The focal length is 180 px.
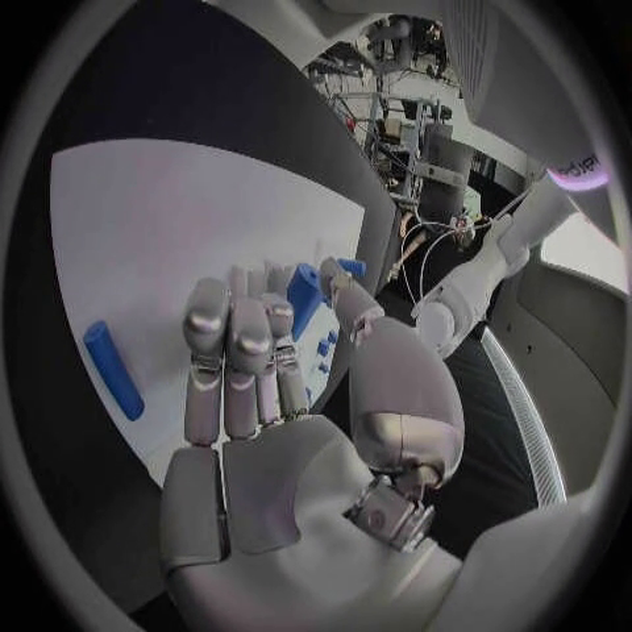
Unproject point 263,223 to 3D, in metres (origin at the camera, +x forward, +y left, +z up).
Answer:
(0.137, 0.041, 0.061)

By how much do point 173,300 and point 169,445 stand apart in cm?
10.6

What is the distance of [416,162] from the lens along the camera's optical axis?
89.5cm

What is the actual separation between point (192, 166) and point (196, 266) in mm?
51

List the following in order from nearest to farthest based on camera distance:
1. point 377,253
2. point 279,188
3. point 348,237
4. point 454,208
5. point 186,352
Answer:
point 186,352 < point 279,188 < point 348,237 < point 377,253 < point 454,208

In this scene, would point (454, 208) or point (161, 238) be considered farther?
point (454, 208)

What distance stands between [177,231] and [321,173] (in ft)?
0.530

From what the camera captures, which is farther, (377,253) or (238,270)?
(377,253)

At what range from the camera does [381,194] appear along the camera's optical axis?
15.26 inches

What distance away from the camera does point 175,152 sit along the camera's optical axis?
6.4cm

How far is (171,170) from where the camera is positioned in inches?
2.62

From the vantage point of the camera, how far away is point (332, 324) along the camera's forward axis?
349mm

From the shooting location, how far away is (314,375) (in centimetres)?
36.0

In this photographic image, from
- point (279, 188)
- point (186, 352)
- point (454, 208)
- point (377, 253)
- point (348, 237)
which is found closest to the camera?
point (186, 352)

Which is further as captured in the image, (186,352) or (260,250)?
(260,250)

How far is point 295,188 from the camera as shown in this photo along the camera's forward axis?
0.154 meters

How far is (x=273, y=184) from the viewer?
131 millimetres

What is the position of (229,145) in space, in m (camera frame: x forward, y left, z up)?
(0.090, 0.056, 0.090)

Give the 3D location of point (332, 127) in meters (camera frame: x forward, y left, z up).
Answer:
(0.164, -0.023, 0.178)

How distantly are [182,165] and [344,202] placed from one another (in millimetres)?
218

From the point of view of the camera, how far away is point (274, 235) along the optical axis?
0.494 ft

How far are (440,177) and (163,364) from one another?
1.380 meters

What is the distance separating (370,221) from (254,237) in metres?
0.324
